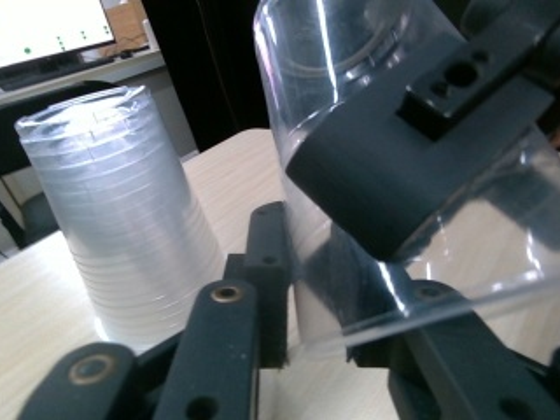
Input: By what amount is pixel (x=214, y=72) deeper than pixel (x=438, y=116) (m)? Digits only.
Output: 1.348
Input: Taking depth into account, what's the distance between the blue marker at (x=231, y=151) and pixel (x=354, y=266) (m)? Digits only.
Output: no blue marker visible
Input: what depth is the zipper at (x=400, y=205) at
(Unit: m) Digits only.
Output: not in view
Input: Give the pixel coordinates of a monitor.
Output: (x=13, y=35)
